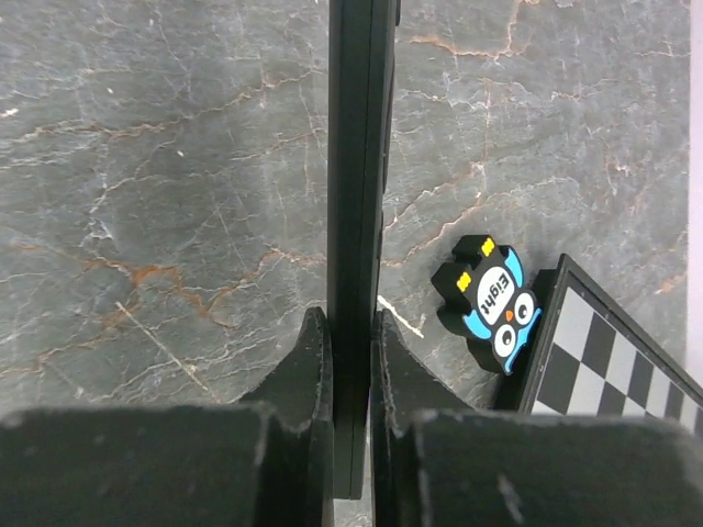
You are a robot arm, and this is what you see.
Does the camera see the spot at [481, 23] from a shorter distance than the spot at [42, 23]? No.
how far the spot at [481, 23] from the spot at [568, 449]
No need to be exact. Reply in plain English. Measured point to point, the spot at [481, 23] and the spot at [568, 449] are 28 cm apart.
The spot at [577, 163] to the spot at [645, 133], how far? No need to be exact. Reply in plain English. The actual distance between the spot at [577, 163] and the spot at [645, 133] is close to 11 cm.
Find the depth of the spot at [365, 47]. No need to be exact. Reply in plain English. Along the camera's viewing axis, the spot at [365, 47] is 8 cm out.
